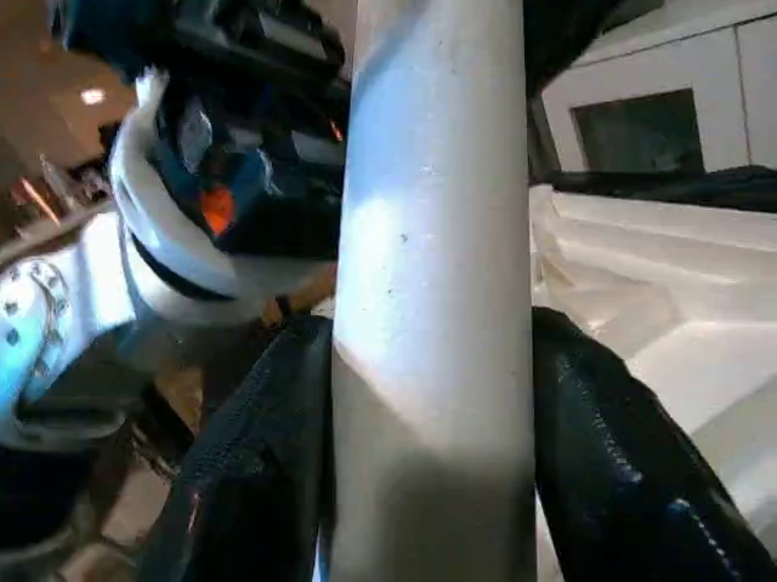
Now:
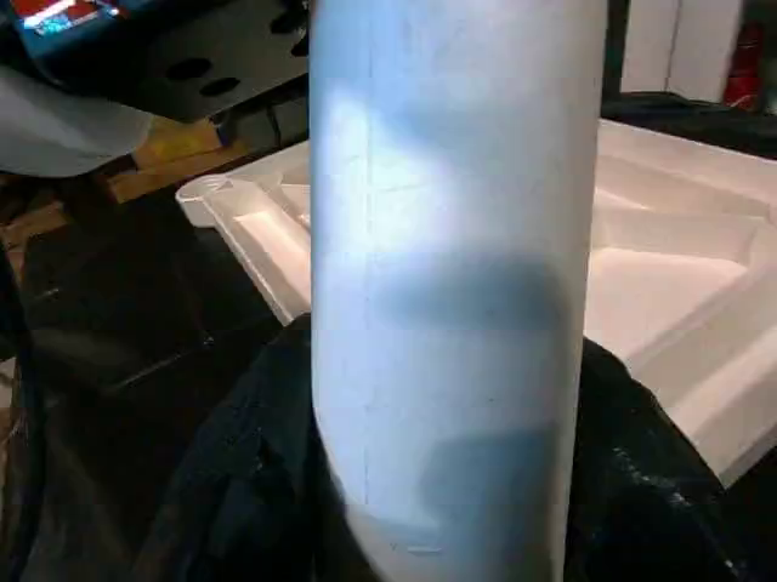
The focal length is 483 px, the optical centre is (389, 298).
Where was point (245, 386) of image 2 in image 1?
on the gripper
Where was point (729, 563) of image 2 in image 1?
on the gripper
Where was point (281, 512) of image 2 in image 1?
on the gripper
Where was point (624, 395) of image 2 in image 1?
on the gripper
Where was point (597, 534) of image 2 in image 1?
on the gripper
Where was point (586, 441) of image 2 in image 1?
on the gripper
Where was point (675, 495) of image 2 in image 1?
on the gripper
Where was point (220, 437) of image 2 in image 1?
on the gripper
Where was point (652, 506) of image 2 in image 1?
on the gripper
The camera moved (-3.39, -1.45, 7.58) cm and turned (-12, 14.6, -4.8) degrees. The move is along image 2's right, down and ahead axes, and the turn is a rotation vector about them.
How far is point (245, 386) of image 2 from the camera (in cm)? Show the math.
Match in image 1: it moves with the camera, so can't triangulate
Estimated depth ≈ 7.2 cm
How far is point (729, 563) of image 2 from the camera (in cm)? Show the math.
Match in image 1: it moves with the camera, so can't triangulate
Estimated depth ≈ 5.5 cm
